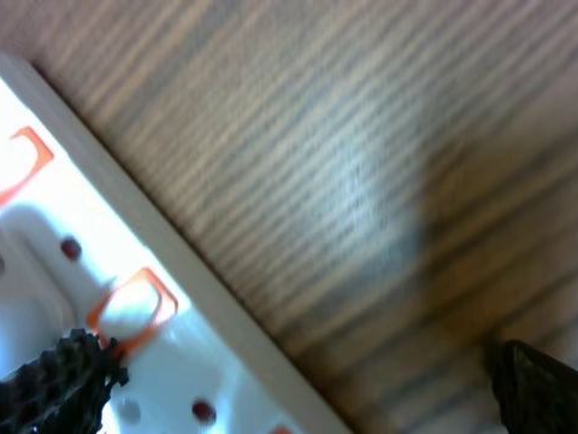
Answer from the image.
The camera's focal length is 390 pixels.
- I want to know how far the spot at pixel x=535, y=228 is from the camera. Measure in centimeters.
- about 9.1 cm
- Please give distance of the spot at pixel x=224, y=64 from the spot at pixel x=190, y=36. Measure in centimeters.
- about 1.4 cm
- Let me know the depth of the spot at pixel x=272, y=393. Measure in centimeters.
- about 9.7 cm
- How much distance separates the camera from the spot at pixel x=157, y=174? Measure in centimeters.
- about 12.5 cm
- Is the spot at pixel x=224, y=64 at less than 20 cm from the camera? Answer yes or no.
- yes
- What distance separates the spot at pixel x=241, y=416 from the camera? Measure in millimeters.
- about 97 mm
